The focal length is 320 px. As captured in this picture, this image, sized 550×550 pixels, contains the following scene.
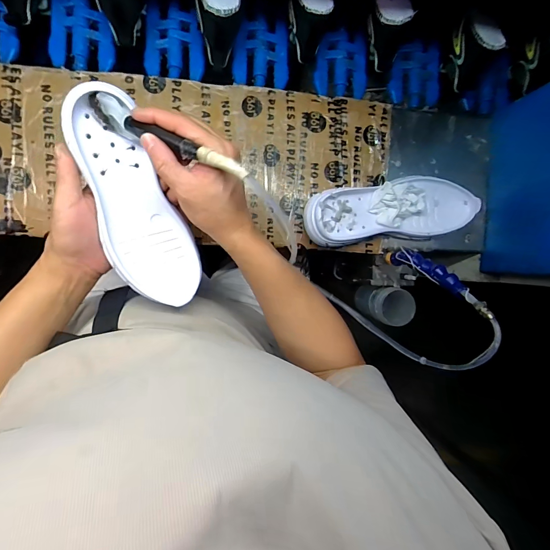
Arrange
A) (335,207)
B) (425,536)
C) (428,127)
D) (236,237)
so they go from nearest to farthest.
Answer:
(425,536), (236,237), (335,207), (428,127)

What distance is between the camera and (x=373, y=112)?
0.531 meters

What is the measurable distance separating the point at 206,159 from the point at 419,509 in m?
0.294

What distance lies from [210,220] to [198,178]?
0.040m

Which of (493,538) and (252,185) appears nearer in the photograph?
(493,538)

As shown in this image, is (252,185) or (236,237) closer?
(236,237)

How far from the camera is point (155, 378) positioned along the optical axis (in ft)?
0.959

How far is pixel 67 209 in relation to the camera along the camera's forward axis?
1.059 feet

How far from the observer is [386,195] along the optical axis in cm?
50.2

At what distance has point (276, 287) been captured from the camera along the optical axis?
13.91 inches

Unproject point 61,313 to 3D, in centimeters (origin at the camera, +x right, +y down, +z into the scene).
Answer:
(-22.7, 4.1, 34.4)

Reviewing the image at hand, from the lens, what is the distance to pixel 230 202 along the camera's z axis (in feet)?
1.007

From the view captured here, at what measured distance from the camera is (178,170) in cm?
29.5

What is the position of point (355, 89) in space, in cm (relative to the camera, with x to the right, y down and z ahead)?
(14.2, -32.9, 57.1)

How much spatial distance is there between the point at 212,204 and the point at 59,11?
1.565 ft

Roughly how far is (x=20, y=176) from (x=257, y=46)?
419 mm

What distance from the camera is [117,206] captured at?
0.354m

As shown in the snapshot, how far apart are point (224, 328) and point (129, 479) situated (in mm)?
225

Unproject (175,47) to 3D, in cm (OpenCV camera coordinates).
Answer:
(-15.8, -36.1, 51.2)

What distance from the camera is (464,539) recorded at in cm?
18.8

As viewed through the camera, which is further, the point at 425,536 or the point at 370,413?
the point at 370,413

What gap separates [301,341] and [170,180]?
0.224 meters

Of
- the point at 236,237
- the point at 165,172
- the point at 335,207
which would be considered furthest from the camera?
the point at 335,207
